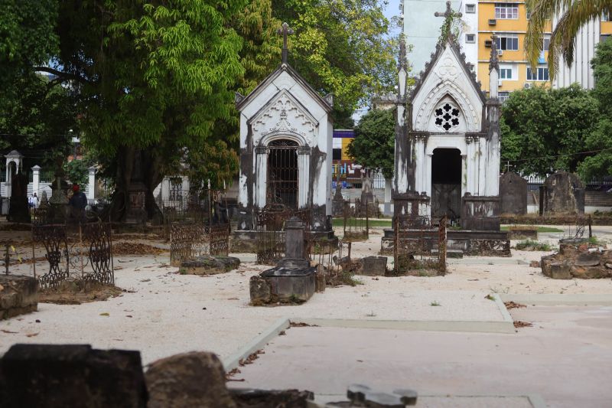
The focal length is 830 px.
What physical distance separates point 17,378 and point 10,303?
589 centimetres

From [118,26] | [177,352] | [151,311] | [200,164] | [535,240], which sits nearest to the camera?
[177,352]

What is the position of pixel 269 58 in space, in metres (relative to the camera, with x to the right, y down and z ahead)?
(-1.42, -5.69, 32.53)

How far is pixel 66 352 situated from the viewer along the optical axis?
4273mm

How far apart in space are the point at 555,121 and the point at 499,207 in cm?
3279

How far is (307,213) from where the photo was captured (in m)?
20.0

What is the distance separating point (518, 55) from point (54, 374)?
65215 mm

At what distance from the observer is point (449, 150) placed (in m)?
24.8

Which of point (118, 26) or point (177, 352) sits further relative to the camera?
point (118, 26)

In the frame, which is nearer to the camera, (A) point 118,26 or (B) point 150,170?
(A) point 118,26

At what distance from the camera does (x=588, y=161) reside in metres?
46.1

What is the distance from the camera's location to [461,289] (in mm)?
13945

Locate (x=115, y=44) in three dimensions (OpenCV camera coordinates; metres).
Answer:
(-5.32, -4.45, 23.25)

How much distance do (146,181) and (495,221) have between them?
13935mm

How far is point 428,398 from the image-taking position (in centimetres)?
642

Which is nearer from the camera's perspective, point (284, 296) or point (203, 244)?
point (284, 296)

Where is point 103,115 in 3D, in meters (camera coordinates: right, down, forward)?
(-5.88, -2.58, 24.12)

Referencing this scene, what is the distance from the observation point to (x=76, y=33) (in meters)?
24.3

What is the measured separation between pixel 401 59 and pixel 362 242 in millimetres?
6394

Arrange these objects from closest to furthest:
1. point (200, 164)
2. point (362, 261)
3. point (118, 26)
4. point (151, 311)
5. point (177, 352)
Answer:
point (177, 352) < point (151, 311) < point (362, 261) < point (118, 26) < point (200, 164)

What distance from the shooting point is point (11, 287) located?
9992 mm

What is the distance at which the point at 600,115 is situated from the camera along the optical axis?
4906cm

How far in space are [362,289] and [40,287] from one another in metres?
5.10
